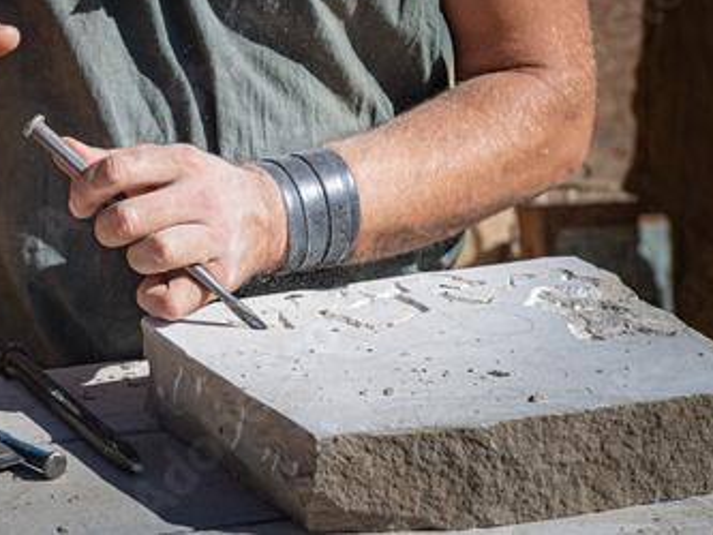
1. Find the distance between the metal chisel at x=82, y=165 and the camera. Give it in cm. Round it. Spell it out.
one hundred eleven centimetres
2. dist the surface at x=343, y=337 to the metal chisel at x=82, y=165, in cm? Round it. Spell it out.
twenty centimetres
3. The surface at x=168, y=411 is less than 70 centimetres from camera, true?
no
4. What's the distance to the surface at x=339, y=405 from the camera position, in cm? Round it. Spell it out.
ninety-seven centimetres
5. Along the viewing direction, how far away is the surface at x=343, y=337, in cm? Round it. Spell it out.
one hundred seven centimetres
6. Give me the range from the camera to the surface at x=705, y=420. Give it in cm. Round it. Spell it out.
ninety-nine centimetres
